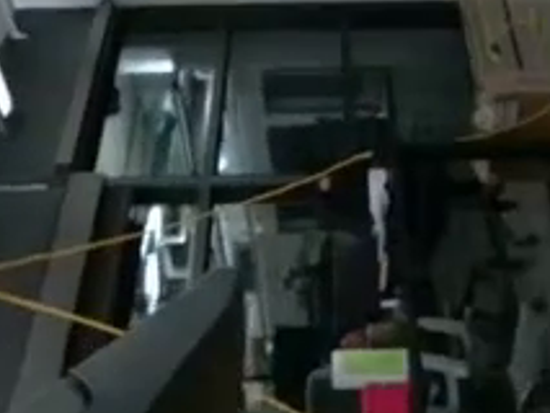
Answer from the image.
What distance is there between pixel (143, 70) and pixel (473, 215) (cm)? Tell me briefly. roughly 176 centimetres
What distance is there between pixel (81, 76) and pixel (19, 24) (cm)? Tell me briefly. roughly 47 centimetres
What distance is there between pixel (445, 256) and pixel (466, 197) (cm)? Tell me briefly. roughly 25 centimetres
Are the camera and pixel (19, 24) separated by more than 590 centimetres? No.
